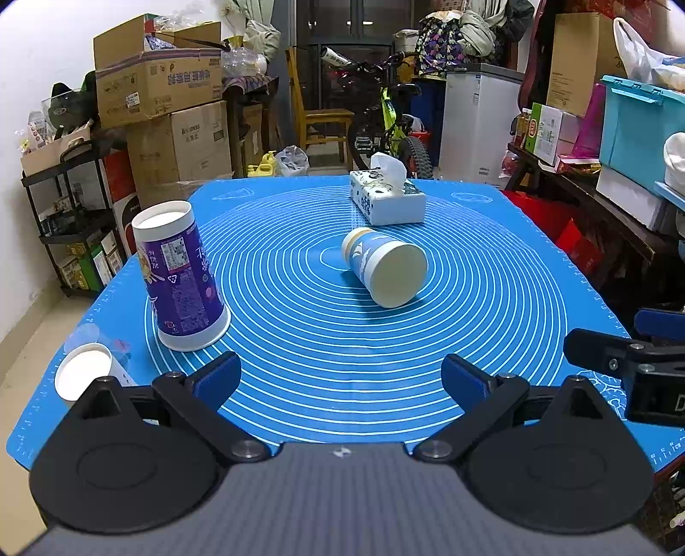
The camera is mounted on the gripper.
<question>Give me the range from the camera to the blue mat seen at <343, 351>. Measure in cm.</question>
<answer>27.3 centimetres</answer>
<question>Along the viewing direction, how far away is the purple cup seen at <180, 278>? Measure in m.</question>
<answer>0.234 metres</answer>
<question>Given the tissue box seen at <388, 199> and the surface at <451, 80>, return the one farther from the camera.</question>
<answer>the surface at <451, 80></answer>
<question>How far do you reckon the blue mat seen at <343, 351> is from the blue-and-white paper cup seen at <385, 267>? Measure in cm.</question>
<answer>8.5 centimetres</answer>
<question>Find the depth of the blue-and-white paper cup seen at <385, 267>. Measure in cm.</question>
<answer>29.3 centimetres</answer>
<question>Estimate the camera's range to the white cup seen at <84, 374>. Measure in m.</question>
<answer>0.145 metres</answer>
